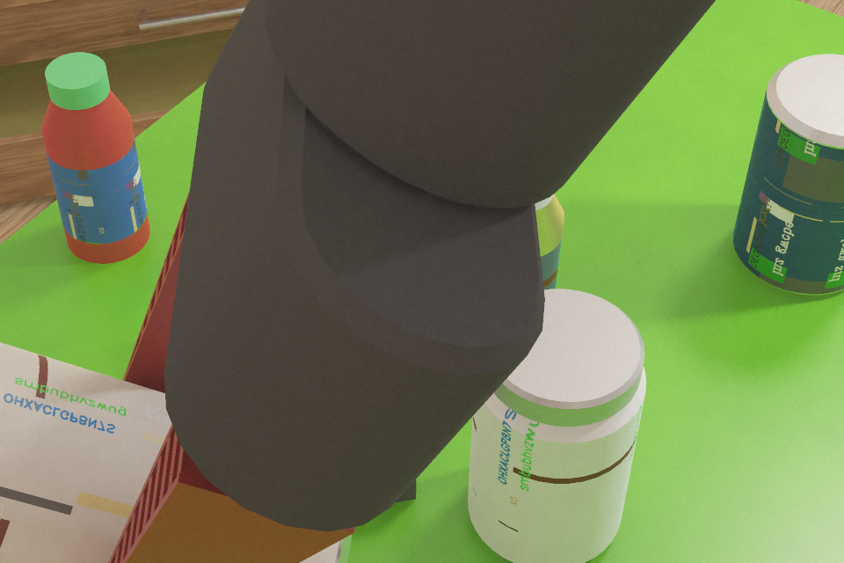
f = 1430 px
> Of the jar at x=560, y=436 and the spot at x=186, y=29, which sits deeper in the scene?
I think the spot at x=186, y=29.
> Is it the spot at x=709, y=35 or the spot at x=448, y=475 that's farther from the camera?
The spot at x=709, y=35 is deeper.
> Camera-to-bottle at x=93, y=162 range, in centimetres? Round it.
Its depth is about 73 cm.
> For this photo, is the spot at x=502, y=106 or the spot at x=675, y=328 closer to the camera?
the spot at x=502, y=106
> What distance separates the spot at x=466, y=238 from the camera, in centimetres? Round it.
26 cm, roughly.
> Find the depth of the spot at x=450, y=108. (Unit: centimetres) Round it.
25 cm from the camera.
